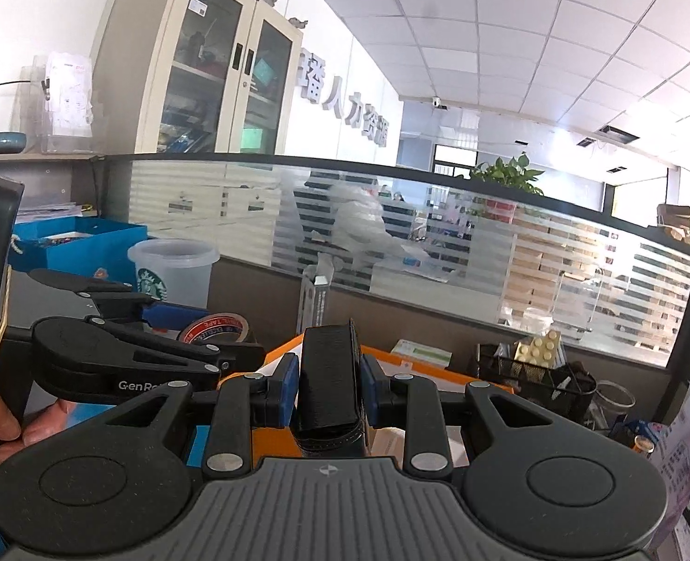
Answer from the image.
- Which of these two is further from the camera: the spot at (214, 36), the spot at (552, 115)?
- the spot at (552, 115)
- Please tell me the depth of the spot at (311, 254) as seen from the camera. Give it in feet.
- approximately 2.0 ft
- between the spot at (63, 360) and the spot at (556, 192) which is further from camera
- the spot at (556, 192)
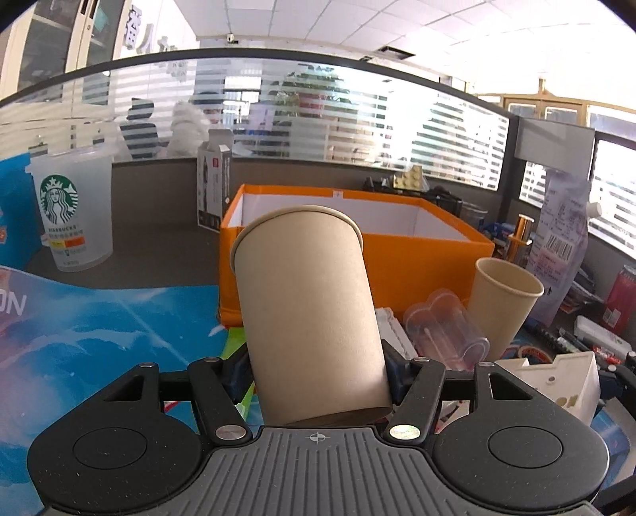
- Which of these two is further from the camera: the spot at (516, 277), the spot at (341, 284)?
- the spot at (516, 277)
- Please tell me the depth of the spot at (267, 25) as seen from the camera. Give it in feet.
- approximately 10.0 ft
- between the spot at (80, 357) and the spot at (123, 320) which is further from camera
- the spot at (123, 320)
